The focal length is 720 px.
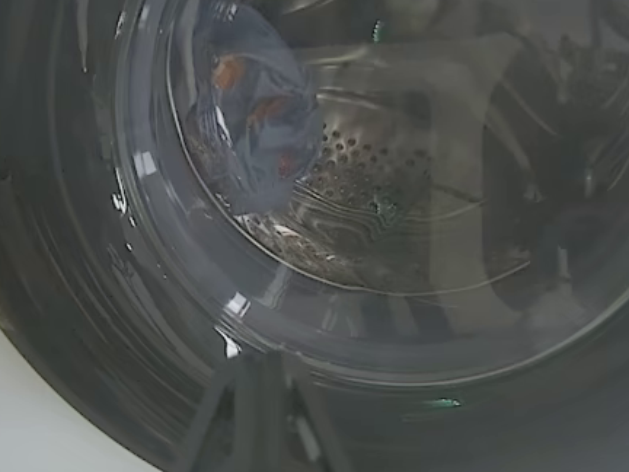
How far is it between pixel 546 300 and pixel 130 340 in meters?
0.22

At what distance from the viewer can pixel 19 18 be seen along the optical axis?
0.989ft

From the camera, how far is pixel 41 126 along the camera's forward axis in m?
0.32

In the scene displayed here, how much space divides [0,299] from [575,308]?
0.29 metres

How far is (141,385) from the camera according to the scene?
14.97 inches

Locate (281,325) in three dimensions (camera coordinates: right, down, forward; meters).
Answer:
(-0.019, 0.053, 0.415)

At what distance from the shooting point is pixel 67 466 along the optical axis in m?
0.49

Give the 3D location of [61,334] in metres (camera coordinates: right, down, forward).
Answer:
(-0.131, 0.052, 0.362)

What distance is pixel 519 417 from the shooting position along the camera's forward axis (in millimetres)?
376

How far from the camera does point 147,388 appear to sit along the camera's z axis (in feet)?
1.25

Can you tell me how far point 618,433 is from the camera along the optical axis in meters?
0.36

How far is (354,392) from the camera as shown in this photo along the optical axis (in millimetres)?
393

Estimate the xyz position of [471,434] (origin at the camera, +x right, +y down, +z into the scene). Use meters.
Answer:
(0.084, 0.107, 0.382)

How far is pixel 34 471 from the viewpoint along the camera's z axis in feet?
1.62
